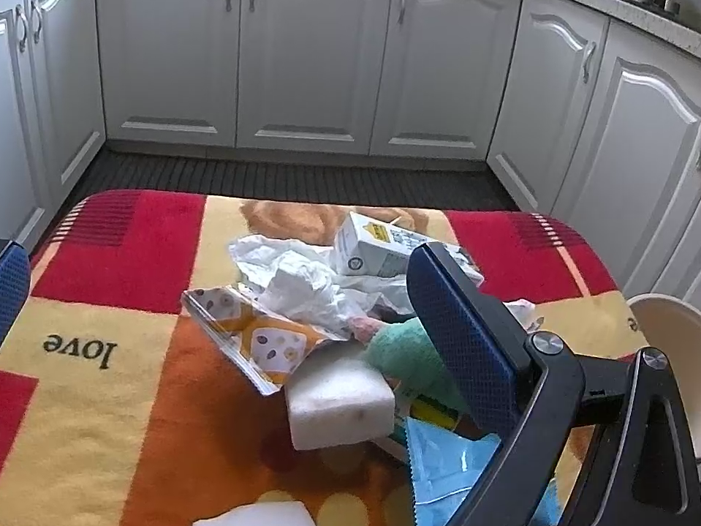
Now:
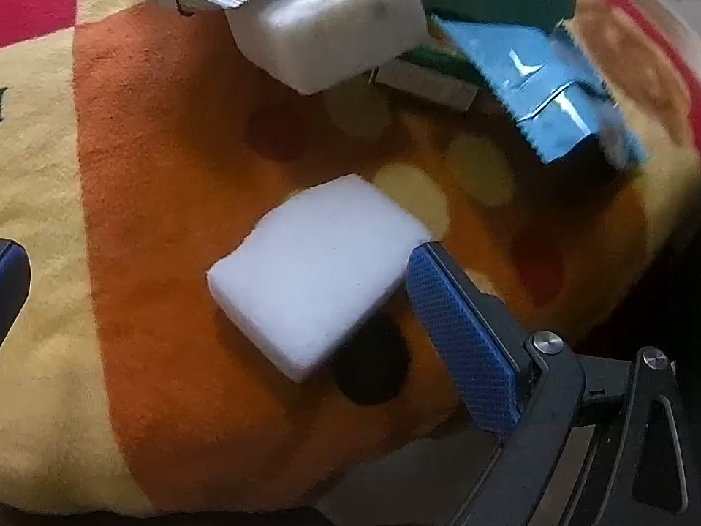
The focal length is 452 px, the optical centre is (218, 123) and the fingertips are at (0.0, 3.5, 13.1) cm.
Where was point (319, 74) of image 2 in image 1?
[307, 443]
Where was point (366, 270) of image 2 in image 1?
out of view
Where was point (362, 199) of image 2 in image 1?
[300, 517]
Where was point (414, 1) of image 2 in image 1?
[387, 412]
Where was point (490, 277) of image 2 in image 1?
out of view
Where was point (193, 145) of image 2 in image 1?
[224, 442]
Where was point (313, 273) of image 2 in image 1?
out of view
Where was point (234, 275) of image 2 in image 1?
out of view
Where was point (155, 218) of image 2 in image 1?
[181, 477]
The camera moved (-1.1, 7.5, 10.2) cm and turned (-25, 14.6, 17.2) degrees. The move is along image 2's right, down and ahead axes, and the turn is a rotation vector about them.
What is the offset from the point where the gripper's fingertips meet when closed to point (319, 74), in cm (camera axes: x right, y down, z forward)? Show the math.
In image 1: (307, 443)
Lens distortion: too large to triangulate
Estimated depth ≈ 15.3 cm
Right of the camera = (x − centre x) × depth ÷ focal length = (319 − 218) × 15.3 ÷ 452 = 3.4 cm
Down from the camera = (y − centre y) × depth ÷ focal length = (74 − 123) × 15.3 ÷ 452 = -1.7 cm
Offset = (right, down, depth) − fingertips = (3.4, -1.7, 15.3) − (0.0, 3.5, 13.1) = (3.4, -5.2, 2.2) cm
Is that point where the fingertips would close? no
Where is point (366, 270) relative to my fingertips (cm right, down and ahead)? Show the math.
In image 1: out of view, so can't triangulate
Estimated depth ≈ 12.0 cm
Right of the camera ≈ 4.3 cm
Down from the camera ≈ 4.2 cm
Offset = (right, down, depth) − fingertips = (4.3, 4.2, 12.0) − (0.0, 3.5, 13.1) = (4.3, 0.7, -1.1) cm
Is that point where the fingertips would close? maybe
